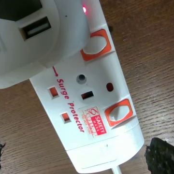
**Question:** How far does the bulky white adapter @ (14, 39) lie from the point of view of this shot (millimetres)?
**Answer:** Approx. 72 millimeters.

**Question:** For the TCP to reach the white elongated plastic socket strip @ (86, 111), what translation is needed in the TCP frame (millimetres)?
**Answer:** Right 9 millimeters / up 5 millimeters / forward 28 millimeters.

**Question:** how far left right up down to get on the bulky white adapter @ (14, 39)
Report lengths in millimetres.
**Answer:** Left 28 millimeters / up 61 millimeters.

